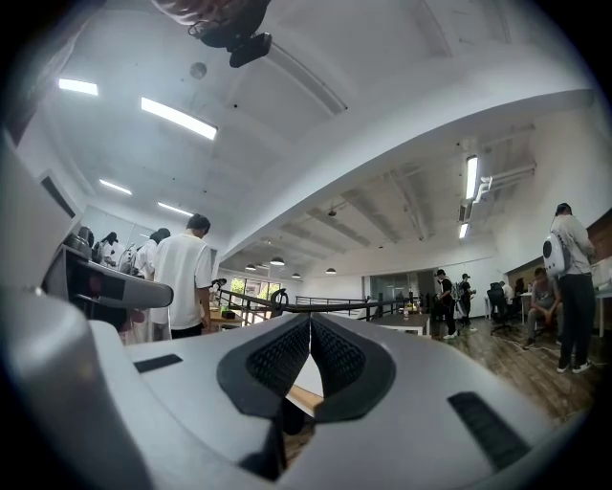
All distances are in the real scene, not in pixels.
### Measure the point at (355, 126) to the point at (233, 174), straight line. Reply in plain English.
312 cm

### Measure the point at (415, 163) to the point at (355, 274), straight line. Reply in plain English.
553 cm

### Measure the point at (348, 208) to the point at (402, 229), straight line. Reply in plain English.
255 cm

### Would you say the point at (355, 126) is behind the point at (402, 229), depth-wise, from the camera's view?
no

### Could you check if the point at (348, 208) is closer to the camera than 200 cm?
no

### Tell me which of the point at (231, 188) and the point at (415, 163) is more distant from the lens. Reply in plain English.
The point at (231, 188), by depth.

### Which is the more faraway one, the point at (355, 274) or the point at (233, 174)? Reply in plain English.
Looks like the point at (355, 274).

